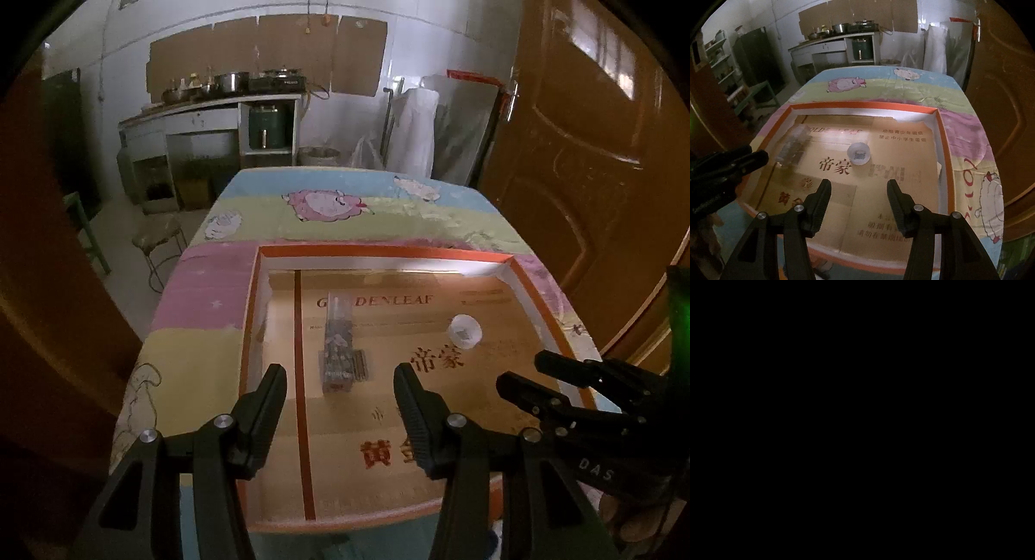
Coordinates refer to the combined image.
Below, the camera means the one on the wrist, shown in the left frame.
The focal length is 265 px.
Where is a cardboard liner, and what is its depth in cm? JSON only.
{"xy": [388, 431], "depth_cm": 16.6}
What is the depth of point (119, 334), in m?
0.161
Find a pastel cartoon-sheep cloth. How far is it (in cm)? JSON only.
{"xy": [328, 207], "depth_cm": 37.0}
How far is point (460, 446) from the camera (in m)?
0.064
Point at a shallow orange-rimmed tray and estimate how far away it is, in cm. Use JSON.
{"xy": [379, 250], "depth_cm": 25.9}
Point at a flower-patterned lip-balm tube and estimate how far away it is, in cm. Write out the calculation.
Position in the image: (339, 345)
Edges: (324, 342), (352, 342)
Apparent size = 352 − 324 = 28 px
Physical size ≈ 2.0 cm
Distance from the camera = focal length × physical size / apparent size = 265 × 2.0 / 28 = 18.9 cm
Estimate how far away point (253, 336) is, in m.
0.194
